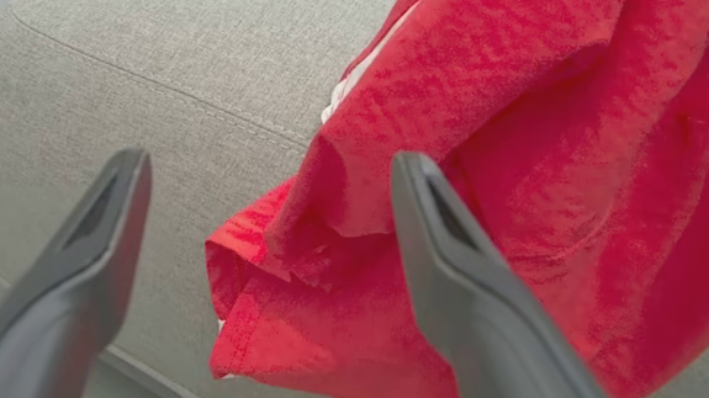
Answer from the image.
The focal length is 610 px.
The actual distance between pixel (160, 97) and pixel (77, 12) is close to 3.5 inches.
The range from the camera to pixel (160, 97) is 12.5 inches.
The range from the camera to pixel (580, 274) is 8.9 inches.
From the viewpoint of this photo, pixel (655, 96) is 7.1 inches away.
